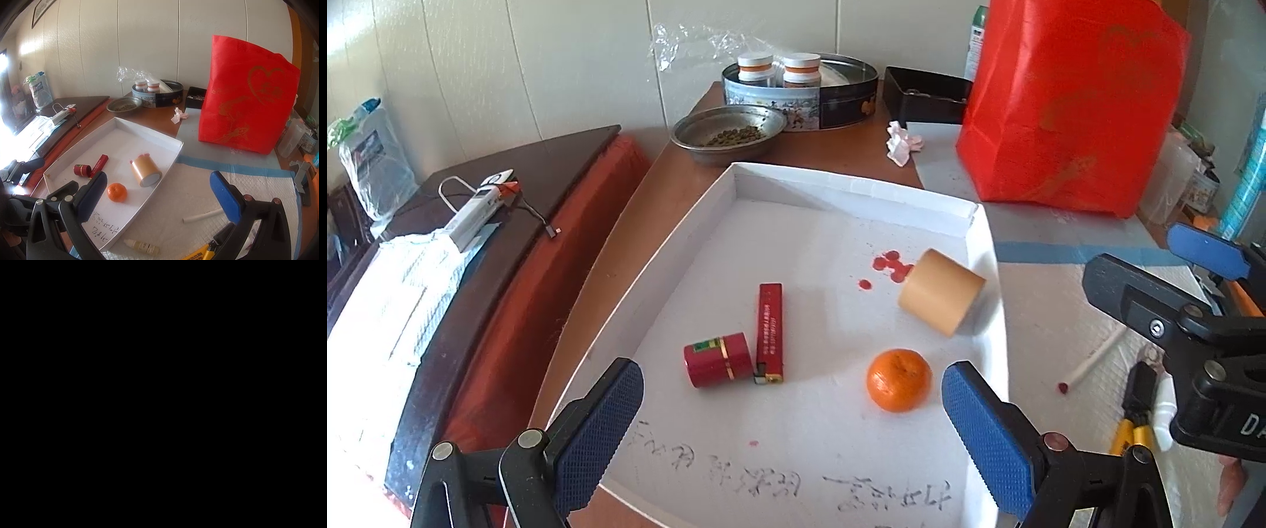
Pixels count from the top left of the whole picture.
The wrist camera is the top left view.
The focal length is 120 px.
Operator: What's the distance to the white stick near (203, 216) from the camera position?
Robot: 18.7 cm
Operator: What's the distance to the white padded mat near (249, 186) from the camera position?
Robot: 22.8 cm
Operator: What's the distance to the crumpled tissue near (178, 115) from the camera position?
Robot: 44.3 cm
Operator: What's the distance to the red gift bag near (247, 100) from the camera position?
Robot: 22.3 cm
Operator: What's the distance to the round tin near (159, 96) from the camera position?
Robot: 49.5 cm
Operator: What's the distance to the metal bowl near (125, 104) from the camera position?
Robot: 54.0 cm
